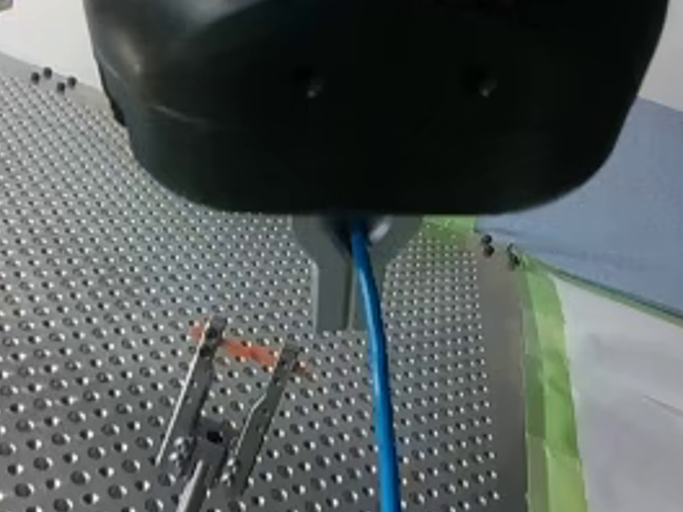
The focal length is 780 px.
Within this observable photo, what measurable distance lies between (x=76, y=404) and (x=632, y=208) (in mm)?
833

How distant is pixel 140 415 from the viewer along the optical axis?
17.47 inches

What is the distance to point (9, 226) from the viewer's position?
1.868 ft

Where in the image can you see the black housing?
(379, 58)

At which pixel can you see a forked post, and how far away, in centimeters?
(213, 435), 27.0 centimeters

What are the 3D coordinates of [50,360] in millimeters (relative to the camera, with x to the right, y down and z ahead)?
(-173, 62, 456)

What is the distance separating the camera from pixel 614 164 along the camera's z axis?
1.133m

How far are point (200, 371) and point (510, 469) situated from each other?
335mm

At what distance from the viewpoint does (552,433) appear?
1.925 ft

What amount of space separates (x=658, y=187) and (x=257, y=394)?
0.812 meters

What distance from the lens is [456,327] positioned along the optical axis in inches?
26.82

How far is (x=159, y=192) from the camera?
70.7cm

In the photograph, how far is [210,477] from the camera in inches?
10.68

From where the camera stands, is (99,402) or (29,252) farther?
(29,252)

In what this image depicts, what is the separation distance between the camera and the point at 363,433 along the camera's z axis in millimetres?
507

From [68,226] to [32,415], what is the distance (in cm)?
22.1

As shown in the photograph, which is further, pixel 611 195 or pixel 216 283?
pixel 611 195

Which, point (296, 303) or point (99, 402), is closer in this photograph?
point (99, 402)

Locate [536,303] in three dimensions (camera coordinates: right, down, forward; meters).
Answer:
(0.192, 0.047, 0.789)
